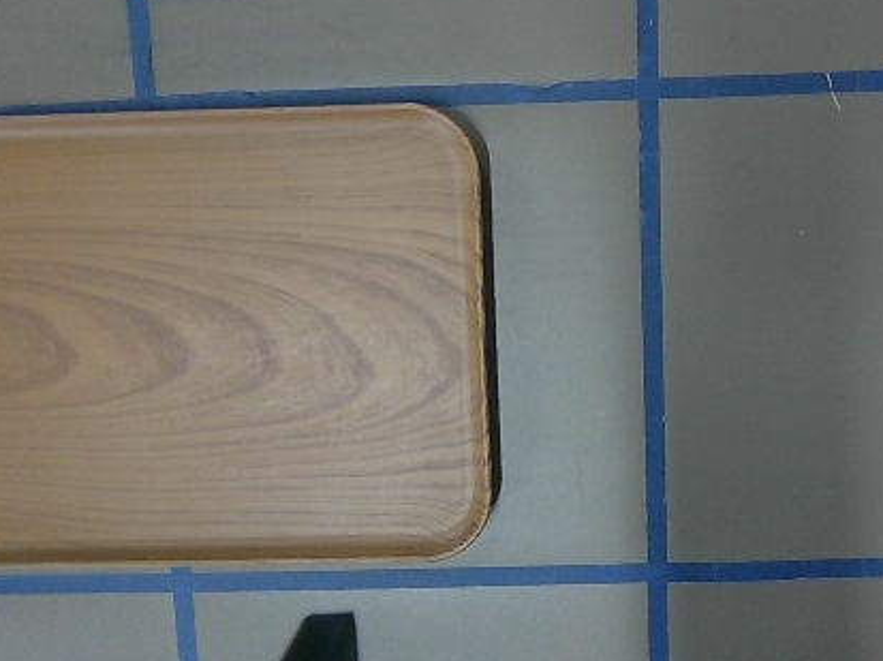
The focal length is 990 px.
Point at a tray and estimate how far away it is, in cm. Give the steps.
Location: (189, 334)
Edge pixels: (185, 112), (190, 559)
Size in pixels = √((190 - 185)² + (559 - 112)²) = 447 px
Real size ≈ 22.6 cm
Depth = focal length × real size / size in pixels = 990 × 22.6 / 447 = 50.1 cm
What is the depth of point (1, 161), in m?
0.486
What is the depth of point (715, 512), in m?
0.498
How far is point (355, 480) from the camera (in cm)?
49.9
